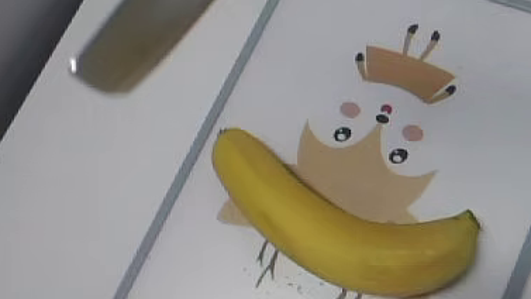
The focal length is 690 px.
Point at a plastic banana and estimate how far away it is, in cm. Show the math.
Pixel: (375, 258)
Endpoints: (223, 184), (466, 270)
Size in pixels = sqrt((466 - 223)**2 + (270 - 184)**2) = 258 px
Real size ~ 14.2 cm
Depth = focal length * real size / size in pixels = 690 * 14.2 / 258 = 38.0 cm
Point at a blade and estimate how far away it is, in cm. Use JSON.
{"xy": [106, 61], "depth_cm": 47.7}
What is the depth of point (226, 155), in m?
0.401
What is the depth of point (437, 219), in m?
0.397
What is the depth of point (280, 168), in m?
0.397
